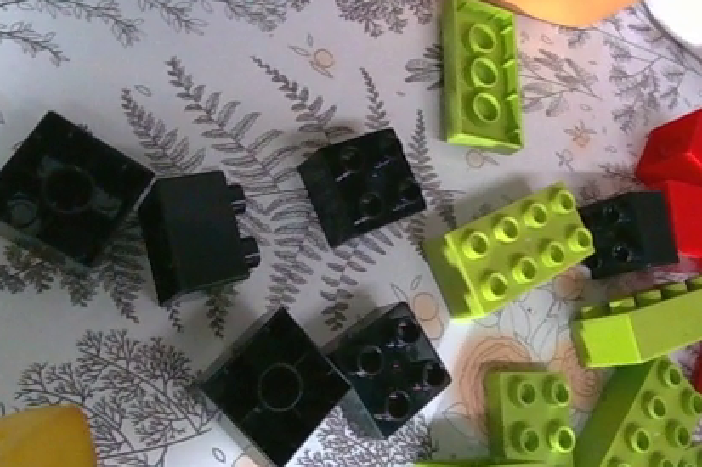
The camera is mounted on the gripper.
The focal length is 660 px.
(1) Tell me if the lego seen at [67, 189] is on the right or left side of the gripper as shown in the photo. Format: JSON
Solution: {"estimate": "left"}
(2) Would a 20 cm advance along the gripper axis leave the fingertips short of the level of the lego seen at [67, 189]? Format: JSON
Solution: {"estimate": false}
